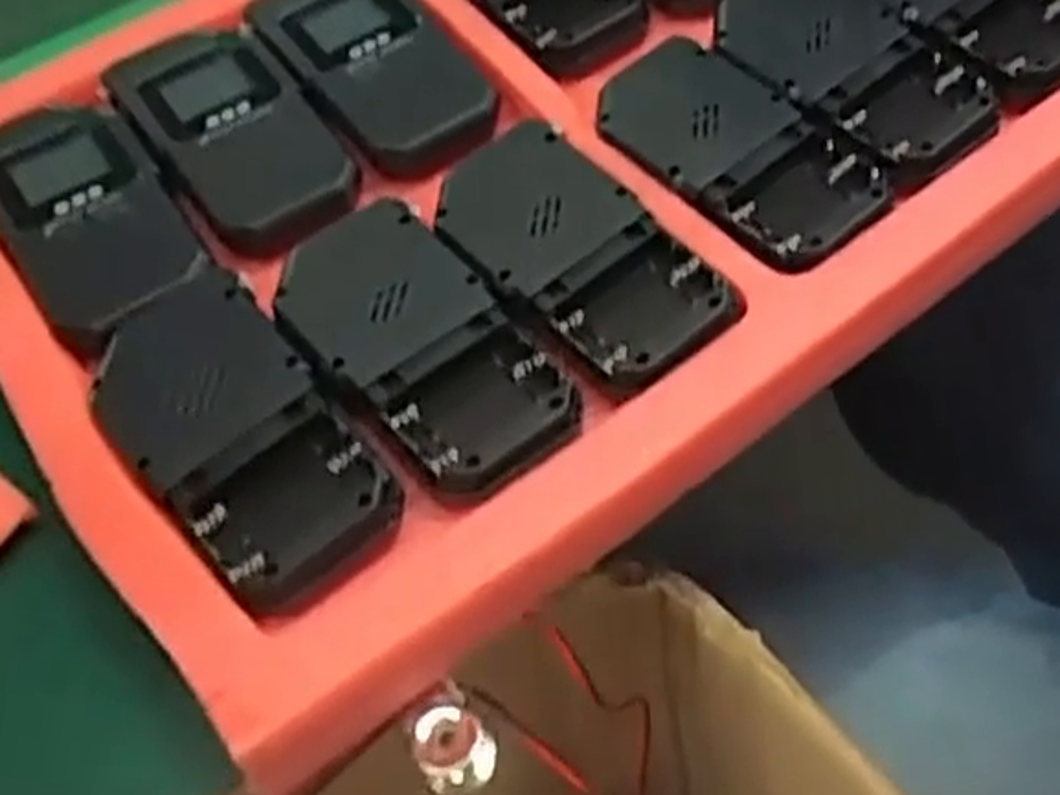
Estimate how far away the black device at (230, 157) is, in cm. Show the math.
Edges: (161, 43), (311, 232)
Actual size ≈ 9.0 cm
Size in pixels = √((311 - 161)² + (232 - 43)²) = 241 px
Focal length ≈ 1270 px
Depth = focal length · actual size / size in pixels = 1270 · 9.0 / 241 = 47.4 cm
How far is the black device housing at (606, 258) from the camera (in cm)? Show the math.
Edges: (466, 158), (687, 356)
Actual size ≈ 9.9 cm
Size in pixels = √((687 - 466)² + (356 - 158)²) = 297 px
Depth = focal length · actual size / size in pixels = 1270 · 9.9 / 297 = 42.3 cm
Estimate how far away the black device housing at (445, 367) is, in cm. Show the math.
Edges: (312, 235), (529, 463)
Actual size ≈ 10.0 cm
Size in pixels = √((529 - 312)² + (463 - 235)²) = 315 px
Depth = focal length · actual size / size in pixels = 1270 · 10.0 / 315 = 40.3 cm
